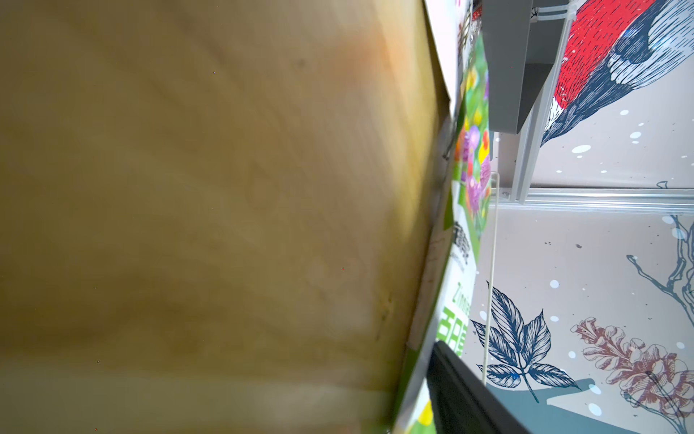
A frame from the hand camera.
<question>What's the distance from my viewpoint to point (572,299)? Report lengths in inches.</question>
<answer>20.6 in.</answer>
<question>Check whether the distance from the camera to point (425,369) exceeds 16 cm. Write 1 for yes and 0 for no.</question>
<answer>0</answer>
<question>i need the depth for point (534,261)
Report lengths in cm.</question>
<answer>58.0 cm.</answer>
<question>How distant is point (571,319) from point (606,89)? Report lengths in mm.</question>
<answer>416 mm.</answer>
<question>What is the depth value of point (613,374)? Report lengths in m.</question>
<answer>0.454 m.</answer>
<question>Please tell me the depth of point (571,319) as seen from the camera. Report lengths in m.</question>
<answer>0.510 m.</answer>
